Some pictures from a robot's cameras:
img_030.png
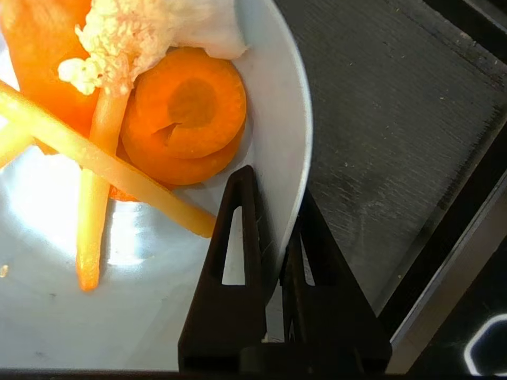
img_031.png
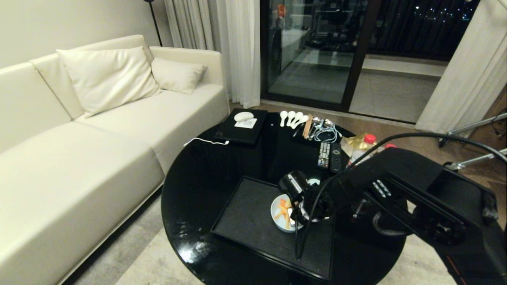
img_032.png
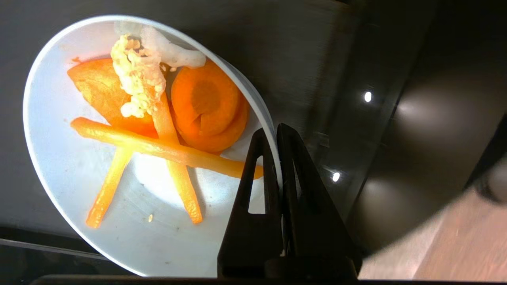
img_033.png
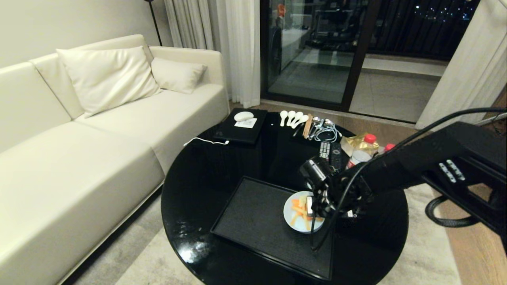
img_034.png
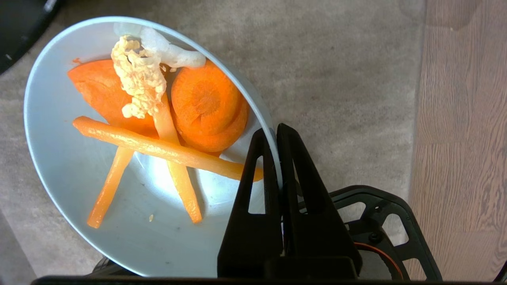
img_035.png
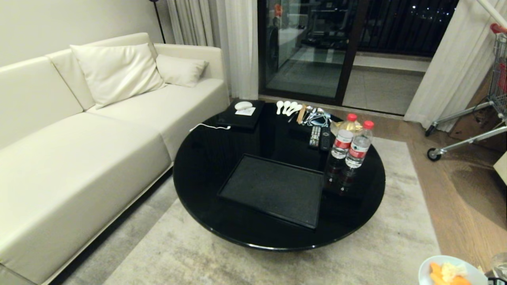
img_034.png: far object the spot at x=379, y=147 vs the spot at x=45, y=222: the spot at x=45, y=222
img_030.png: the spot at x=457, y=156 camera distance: 15.6 cm
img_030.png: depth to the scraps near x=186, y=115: 12.1 cm
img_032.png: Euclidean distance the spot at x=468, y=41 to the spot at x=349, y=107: 10.5 cm
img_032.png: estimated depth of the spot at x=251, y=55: 18.8 cm
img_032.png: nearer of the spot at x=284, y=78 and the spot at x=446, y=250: the spot at x=284, y=78
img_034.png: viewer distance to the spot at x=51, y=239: 87.4 cm
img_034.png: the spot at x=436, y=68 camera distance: 61.2 cm
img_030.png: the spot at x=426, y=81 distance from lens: 14.8 cm
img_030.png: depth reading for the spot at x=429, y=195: 15.9 cm
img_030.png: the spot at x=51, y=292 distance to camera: 13.5 cm
